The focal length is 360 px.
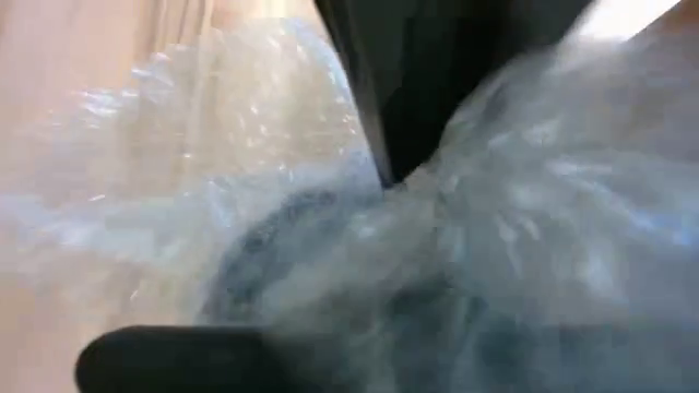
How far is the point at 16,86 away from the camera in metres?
0.184

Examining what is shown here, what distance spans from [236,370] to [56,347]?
0.185 m

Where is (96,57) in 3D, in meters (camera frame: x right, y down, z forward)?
(-0.138, -0.077, 0.190)

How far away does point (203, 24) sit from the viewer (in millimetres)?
202

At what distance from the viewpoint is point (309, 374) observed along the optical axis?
0.119 feet

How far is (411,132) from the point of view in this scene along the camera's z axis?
0.061 m

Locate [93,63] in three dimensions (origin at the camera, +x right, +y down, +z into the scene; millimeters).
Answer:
(-139, -73, 190)

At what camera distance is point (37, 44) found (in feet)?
0.619

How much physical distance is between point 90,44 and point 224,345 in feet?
0.740

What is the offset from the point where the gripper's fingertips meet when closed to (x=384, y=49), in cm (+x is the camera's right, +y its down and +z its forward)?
(-0.5, -4.0, -5.7)

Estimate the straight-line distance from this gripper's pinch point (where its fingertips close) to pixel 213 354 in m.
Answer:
0.078

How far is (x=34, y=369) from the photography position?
0.532 ft

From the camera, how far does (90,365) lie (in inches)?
1.40

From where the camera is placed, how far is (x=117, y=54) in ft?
0.631

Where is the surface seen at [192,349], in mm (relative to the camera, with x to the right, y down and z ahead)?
(-16, 15, 35)

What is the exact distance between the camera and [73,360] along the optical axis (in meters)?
0.163

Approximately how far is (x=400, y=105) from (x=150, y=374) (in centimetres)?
4.9
